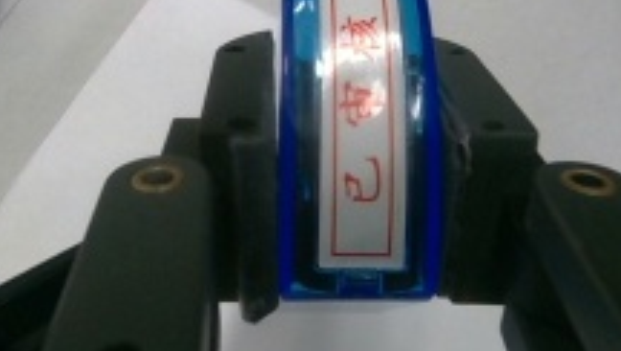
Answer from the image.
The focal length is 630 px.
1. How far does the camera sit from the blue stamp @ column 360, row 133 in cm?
approx. 9.5 centimeters
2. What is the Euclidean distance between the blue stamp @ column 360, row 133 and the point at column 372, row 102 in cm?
approx. 0.5 centimeters
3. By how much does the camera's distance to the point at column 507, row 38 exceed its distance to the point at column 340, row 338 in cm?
approx. 4.2 centimeters
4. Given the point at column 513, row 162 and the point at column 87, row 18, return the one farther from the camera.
the point at column 87, row 18
